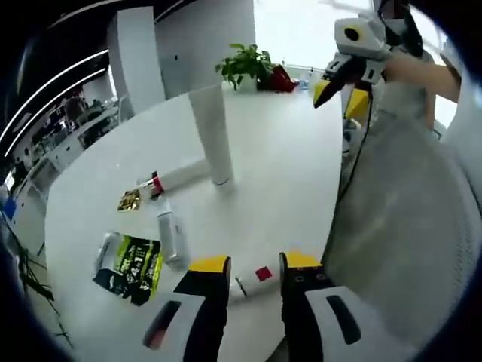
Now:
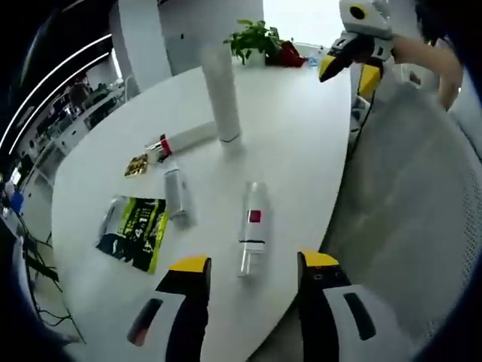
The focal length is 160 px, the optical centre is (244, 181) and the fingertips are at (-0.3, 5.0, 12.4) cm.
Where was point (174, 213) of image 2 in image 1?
[168, 259]
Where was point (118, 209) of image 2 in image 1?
[113, 245]
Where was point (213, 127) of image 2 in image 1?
[205, 167]
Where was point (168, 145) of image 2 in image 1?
[160, 184]
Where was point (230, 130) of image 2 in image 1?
[221, 173]
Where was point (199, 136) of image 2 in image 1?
[192, 175]
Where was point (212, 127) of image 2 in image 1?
[204, 167]
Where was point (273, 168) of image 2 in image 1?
[264, 208]
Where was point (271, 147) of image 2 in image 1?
[262, 183]
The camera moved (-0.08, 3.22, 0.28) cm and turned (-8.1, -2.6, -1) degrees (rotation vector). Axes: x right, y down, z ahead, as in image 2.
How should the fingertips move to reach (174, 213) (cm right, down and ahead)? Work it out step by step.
Match in image 1: (168, 259)
Lens distortion: too large to triangulate
Estimated depth ≈ 19.0 cm
Right of the camera ≈ -9.1 cm
Down from the camera ≈ 4.2 cm
Offset = (right, down, depth) - fingertips = (-9.1, 4.2, 19.0) - (-0.3, 5.0, 12.4) = (-8.8, -0.8, 6.6) cm
Between the fingers? no
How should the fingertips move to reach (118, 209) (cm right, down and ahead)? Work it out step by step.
Match in image 1: (113, 245)
Lens distortion: too large to triangulate
Estimated depth ≈ 23.0 cm
Right of the camera ≈ -23.9 cm
Down from the camera ≈ 5.3 cm
Offset = (right, down, depth) - fingertips = (-23.9, 5.3, 23.0) - (-0.3, 5.0, 12.4) = (-23.6, 0.3, 10.6) cm
Between the fingers? no
